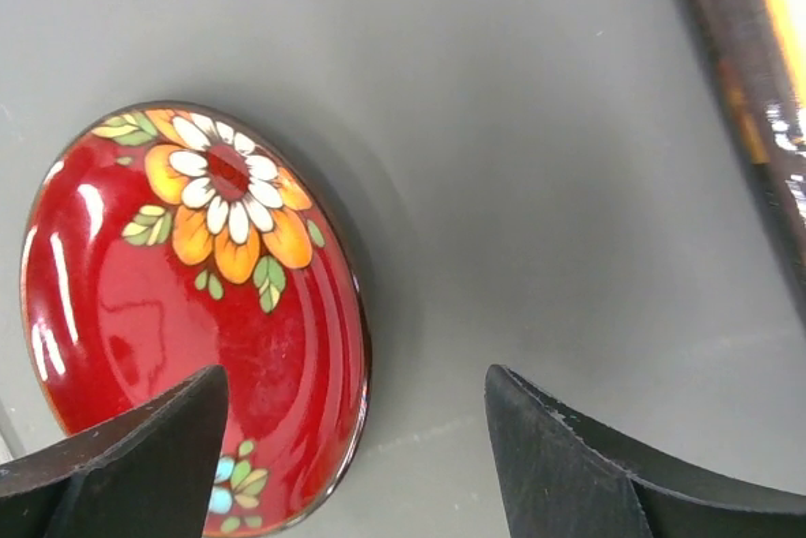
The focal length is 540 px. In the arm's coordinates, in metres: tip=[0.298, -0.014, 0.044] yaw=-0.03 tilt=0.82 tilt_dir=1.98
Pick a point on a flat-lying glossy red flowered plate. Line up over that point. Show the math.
Flat-lying glossy red flowered plate: pixel (183, 251)
Going straight down, the gripper lands at: (396, 352)
Error right in the image ≈ -0.080 m
Error up in the image ≈ 0.032 m
Image right, in the arm's axes = (cos(yaw), sin(yaw)) = (cos(-0.03), sin(-0.03)) = (1.000, -0.030)
Image up, in the arm's axes = (-sin(yaw), cos(yaw)) = (0.030, 1.000)
Move = error right × image right + error up × image up = -0.080 × (1.000, -0.030) + 0.032 × (0.030, 1.000) = (-0.079, 0.034) m
New position = tip + move = (0.298, -0.014) + (-0.079, 0.034) = (0.219, 0.020) m
Length of the move = √((-0.079)² + 0.034²) = 0.086 m
Lined up already (within 0.02 m)? 0.086 ≥ 0.02, so no
